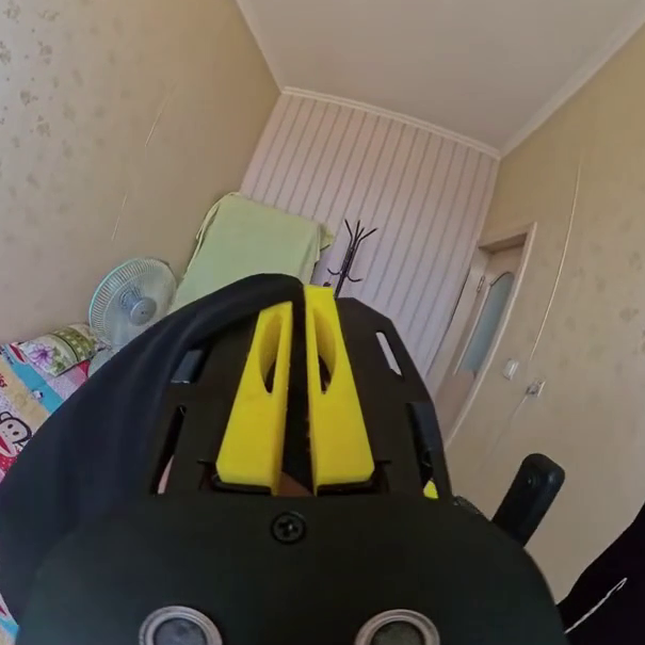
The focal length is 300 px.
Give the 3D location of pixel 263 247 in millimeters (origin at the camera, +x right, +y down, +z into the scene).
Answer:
(-631, -802, 3127)

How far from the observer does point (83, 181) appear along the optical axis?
57.57 inches

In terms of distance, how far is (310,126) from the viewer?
3344 mm

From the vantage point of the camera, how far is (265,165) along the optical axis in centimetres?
346.4

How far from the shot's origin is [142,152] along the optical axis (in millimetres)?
1827

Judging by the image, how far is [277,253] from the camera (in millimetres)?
3123

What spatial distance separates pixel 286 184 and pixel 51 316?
9.709 feet

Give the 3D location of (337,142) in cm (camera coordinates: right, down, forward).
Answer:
(21.5, -226.1, 336.4)

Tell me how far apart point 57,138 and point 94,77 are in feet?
1.50

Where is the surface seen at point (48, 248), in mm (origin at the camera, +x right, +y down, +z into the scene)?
(-1799, -446, 1418)

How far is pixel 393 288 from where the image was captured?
3.67m

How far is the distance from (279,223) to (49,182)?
7.489 feet

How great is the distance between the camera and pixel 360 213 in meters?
3.53

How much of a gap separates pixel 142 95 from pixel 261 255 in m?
1.95

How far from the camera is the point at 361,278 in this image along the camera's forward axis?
3.68 metres

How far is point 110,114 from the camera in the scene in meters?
1.37
